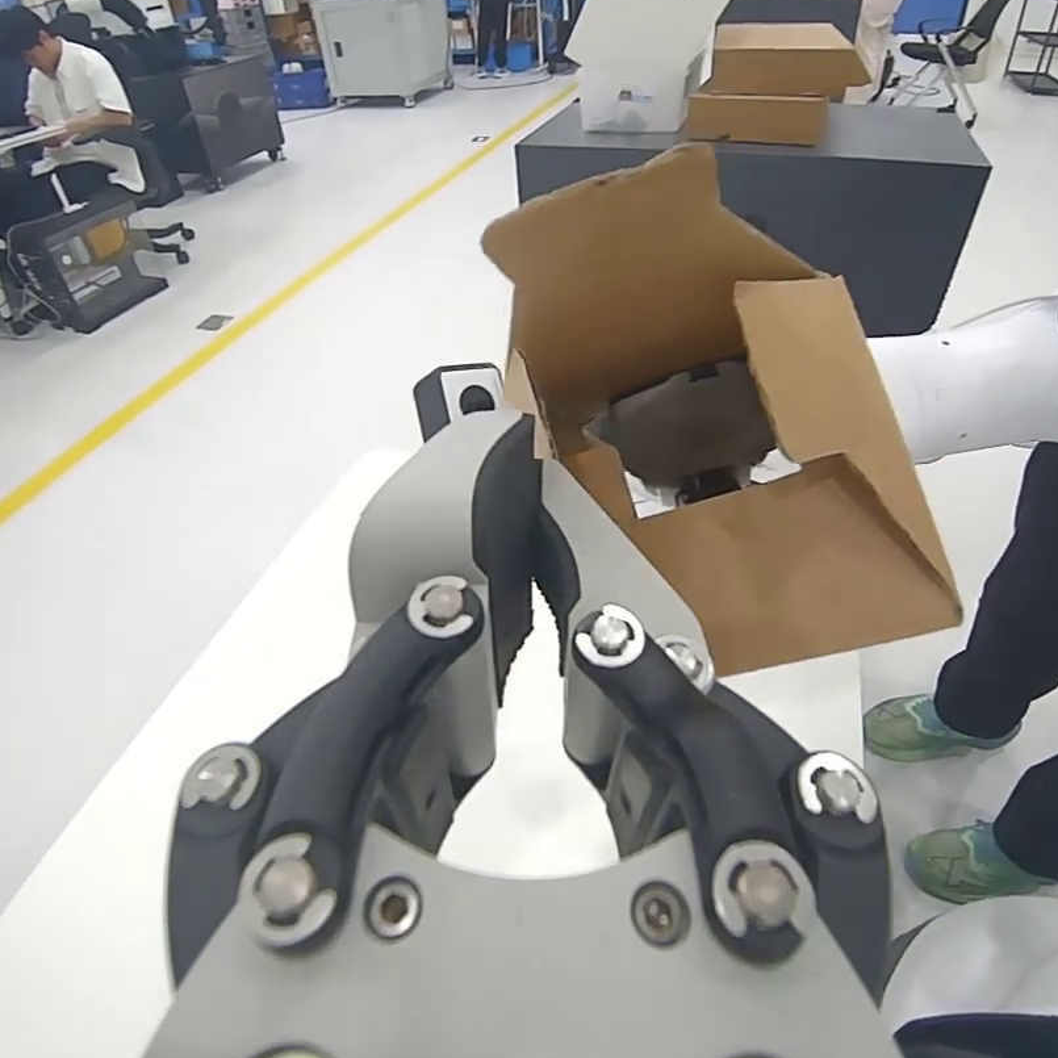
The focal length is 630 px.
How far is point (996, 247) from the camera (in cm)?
276.3
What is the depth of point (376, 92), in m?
5.56
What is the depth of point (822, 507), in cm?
13.1
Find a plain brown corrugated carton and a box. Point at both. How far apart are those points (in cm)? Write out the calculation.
Plain brown corrugated carton: at (760, 563), depth ≈ 13.5 cm
Box: at (760, 118), depth ≈ 98.3 cm
Offset in the image plane ≈ 66.7 cm
Depth offset = 98.3 - 13.5 = 84.8 cm
Total distance = √(offset in the image plane² + depth offset²) = √(66.7² + 84.8²) = 107.9 cm
